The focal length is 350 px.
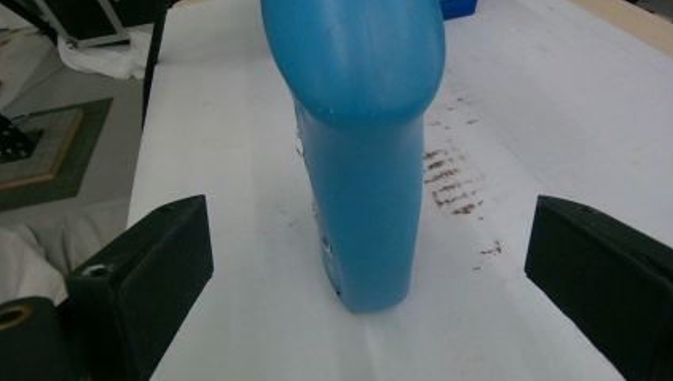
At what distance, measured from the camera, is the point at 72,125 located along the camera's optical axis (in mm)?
1455

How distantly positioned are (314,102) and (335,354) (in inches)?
5.83

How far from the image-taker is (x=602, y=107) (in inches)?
11.43

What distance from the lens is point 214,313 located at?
20.9cm

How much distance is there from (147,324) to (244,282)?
16.0 cm

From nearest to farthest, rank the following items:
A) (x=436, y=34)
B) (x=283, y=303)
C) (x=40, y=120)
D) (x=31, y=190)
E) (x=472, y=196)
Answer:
(x=436, y=34) → (x=283, y=303) → (x=472, y=196) → (x=31, y=190) → (x=40, y=120)

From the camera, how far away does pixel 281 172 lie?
0.279 metres

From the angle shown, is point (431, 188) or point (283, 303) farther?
point (431, 188)

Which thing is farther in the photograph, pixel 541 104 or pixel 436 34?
pixel 541 104

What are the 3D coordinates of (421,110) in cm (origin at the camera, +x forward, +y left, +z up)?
(9.2, -2.3, 2.1)

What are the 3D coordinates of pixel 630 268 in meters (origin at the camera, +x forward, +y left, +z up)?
(0.065, -0.055, -0.015)

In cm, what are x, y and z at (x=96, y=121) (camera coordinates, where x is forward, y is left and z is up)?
(148.7, 104.0, 29.7)

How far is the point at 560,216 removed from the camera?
8.2 cm

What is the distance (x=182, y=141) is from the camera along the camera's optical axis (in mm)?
317

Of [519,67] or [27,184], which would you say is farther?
[27,184]

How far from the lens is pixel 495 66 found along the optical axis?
1.131 ft

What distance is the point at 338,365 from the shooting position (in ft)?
0.602

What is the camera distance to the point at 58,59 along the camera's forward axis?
6.269 feet

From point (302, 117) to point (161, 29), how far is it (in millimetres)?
395

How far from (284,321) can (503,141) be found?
21.4 centimetres

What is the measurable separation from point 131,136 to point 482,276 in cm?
153.1

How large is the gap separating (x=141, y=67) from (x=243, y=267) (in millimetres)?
1842

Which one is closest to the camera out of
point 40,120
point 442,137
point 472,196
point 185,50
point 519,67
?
point 472,196
